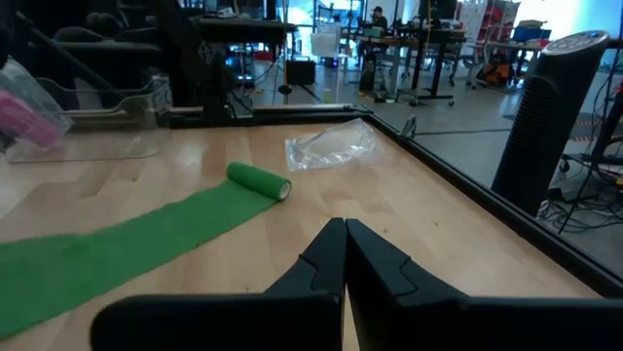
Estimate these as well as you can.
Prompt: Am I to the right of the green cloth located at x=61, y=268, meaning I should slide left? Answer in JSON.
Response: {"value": true}

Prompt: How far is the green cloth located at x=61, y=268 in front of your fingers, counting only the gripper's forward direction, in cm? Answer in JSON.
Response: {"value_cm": 15.1}

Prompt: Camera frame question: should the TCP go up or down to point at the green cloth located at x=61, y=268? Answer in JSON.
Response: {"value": "down"}

